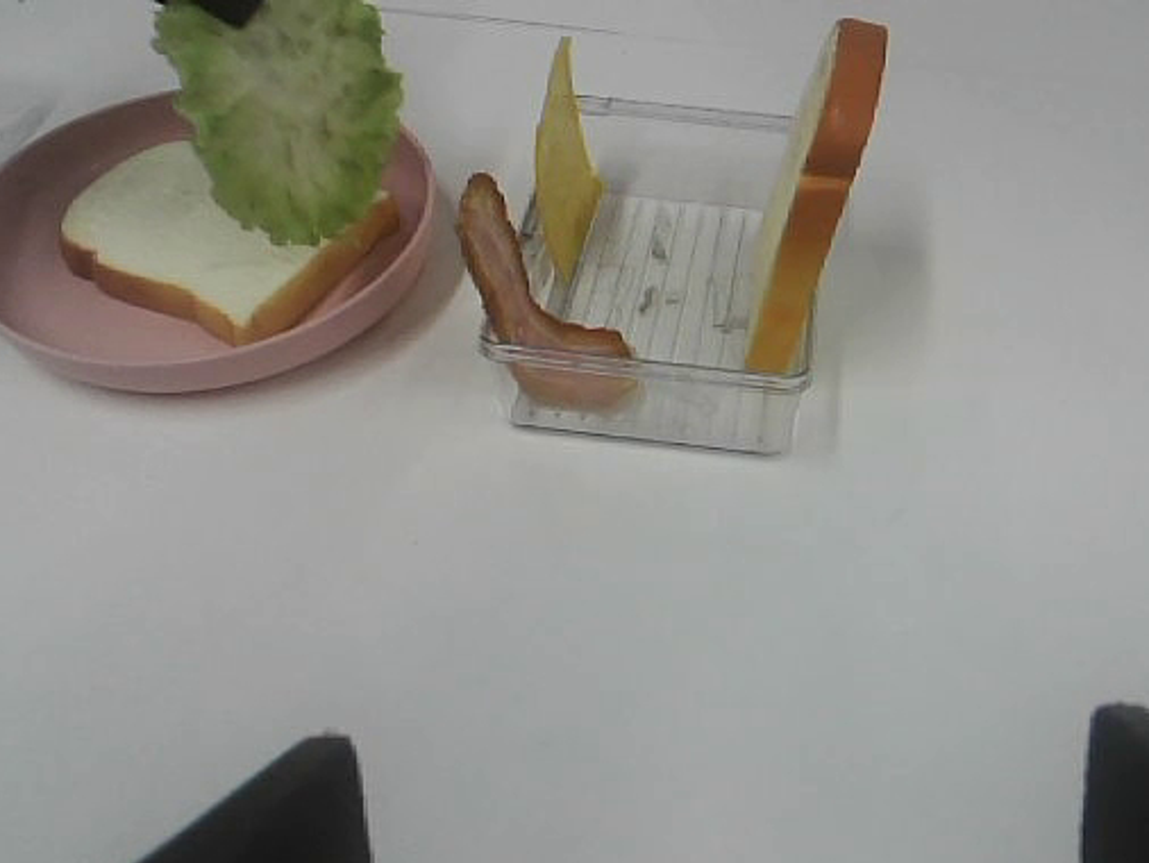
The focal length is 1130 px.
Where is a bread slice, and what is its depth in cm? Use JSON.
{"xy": [146, 228], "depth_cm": 51.4}
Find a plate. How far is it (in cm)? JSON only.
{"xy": [96, 339], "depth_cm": 49.6}
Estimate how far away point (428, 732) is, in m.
0.387
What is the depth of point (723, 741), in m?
0.388
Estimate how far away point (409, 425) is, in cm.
47.8
